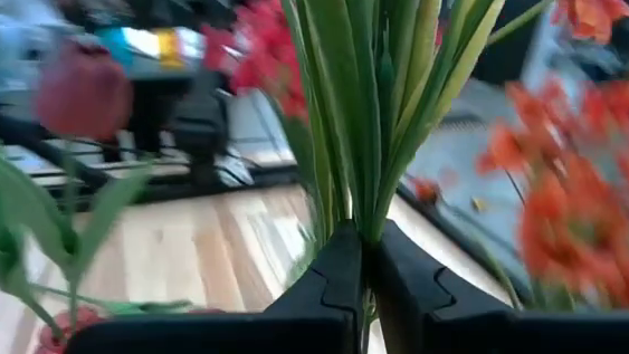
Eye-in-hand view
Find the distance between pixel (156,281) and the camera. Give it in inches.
19.3 inches from the camera.
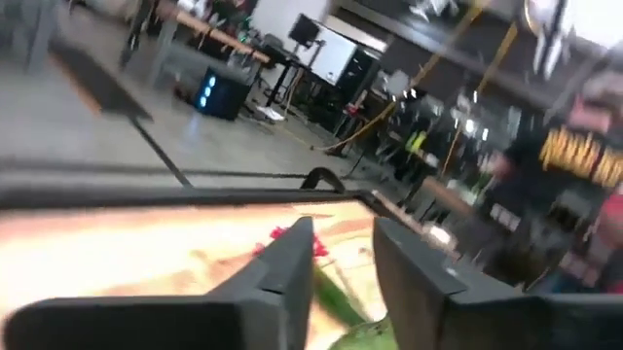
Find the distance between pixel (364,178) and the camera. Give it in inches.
175.1 inches from the camera.
